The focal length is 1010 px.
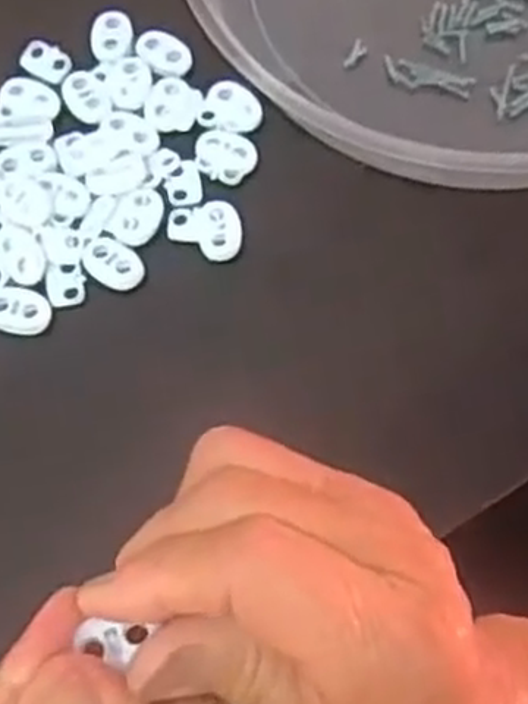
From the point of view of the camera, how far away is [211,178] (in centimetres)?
37.3

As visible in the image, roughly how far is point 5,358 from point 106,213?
6.2 cm

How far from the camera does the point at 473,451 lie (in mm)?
336

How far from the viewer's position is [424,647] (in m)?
0.197

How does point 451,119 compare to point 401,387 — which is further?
point 451,119

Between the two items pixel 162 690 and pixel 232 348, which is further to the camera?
pixel 232 348

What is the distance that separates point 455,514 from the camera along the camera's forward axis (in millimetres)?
325

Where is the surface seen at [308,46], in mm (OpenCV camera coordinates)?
(18, -118, 399)

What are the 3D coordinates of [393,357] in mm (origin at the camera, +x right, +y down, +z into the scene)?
(46, 2, 350)

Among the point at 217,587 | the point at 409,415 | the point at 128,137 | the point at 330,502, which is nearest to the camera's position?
the point at 217,587

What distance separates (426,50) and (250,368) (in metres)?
0.146

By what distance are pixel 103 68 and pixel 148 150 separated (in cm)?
4.1

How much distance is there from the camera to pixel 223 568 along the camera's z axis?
20.7 cm

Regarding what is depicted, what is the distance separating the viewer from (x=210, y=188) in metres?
0.372

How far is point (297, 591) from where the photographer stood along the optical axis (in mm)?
202

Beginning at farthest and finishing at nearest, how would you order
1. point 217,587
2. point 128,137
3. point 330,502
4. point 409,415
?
1. point 128,137
2. point 409,415
3. point 330,502
4. point 217,587

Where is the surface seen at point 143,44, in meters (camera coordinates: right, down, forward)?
(-0.045, -0.115, 0.396)

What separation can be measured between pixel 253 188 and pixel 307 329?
0.056 metres

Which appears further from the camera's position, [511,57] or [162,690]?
[511,57]

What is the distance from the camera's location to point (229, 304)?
14.15 inches

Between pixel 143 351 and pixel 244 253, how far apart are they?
1.97 inches

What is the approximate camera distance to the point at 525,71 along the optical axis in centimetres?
38.9

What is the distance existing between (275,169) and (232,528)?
192mm
